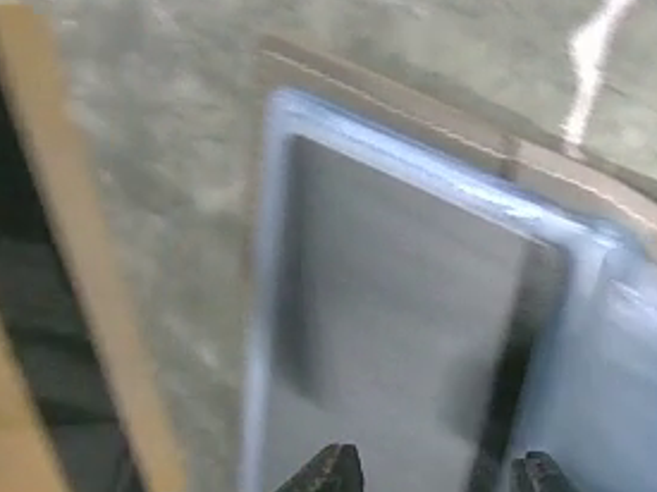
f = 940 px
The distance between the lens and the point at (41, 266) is 145 millimetres.
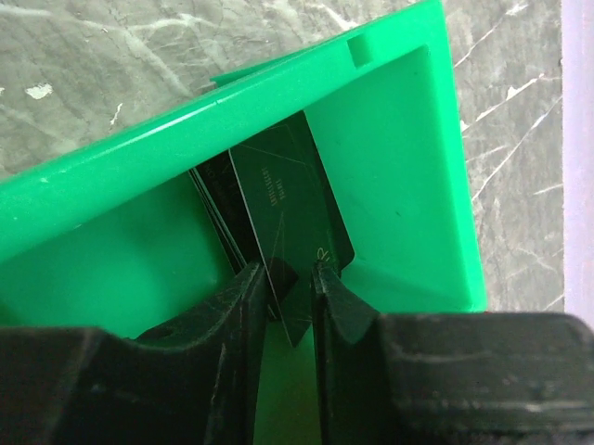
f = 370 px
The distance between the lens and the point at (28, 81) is 113 millimetres.
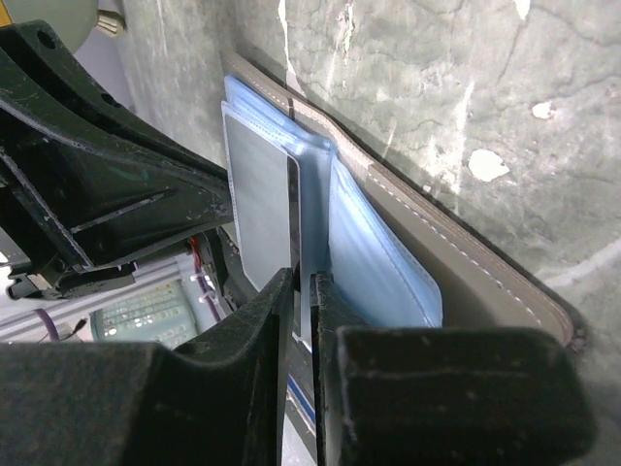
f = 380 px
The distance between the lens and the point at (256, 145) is 135 millimetres.
